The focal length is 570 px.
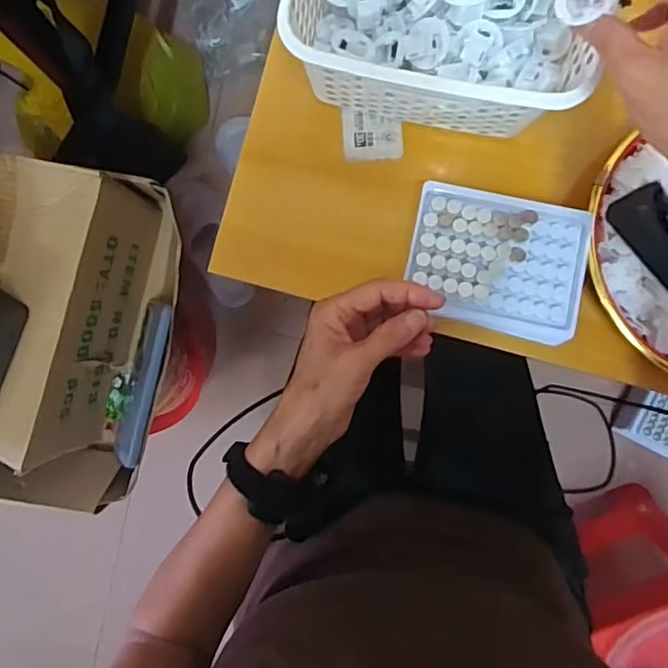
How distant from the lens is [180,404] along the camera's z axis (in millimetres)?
843

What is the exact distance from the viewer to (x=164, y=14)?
0.991 m

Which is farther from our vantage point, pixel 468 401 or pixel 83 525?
pixel 83 525

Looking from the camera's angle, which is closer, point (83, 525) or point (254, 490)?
point (254, 490)

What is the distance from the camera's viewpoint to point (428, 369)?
2.044 ft

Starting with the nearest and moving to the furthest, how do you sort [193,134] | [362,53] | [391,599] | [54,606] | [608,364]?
[391,599], [362,53], [608,364], [193,134], [54,606]

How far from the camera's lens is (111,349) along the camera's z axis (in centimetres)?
57.4

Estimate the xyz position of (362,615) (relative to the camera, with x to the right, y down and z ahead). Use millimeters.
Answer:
(15, 158, 330)

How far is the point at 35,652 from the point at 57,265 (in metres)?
0.902

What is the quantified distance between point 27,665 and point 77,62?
1.031 meters

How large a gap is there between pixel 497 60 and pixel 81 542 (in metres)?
1.099

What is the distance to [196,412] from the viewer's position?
0.983 meters

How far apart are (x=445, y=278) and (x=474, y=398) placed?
21.8cm

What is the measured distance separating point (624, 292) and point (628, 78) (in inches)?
7.25

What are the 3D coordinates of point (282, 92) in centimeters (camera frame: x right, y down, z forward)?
(-4.4, -20.4, 46.9)

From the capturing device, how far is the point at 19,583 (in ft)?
3.445

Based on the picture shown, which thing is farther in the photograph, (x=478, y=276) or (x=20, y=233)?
(x=20, y=233)

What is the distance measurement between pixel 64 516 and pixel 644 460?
41.62 inches

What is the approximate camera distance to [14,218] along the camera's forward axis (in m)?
0.485

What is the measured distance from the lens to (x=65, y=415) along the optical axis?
0.519 m

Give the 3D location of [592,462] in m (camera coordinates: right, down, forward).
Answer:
(0.406, 0.202, 0.931)

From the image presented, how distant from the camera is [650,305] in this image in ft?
1.446

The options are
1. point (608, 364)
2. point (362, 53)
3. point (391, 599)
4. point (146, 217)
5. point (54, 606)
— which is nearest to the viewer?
point (391, 599)
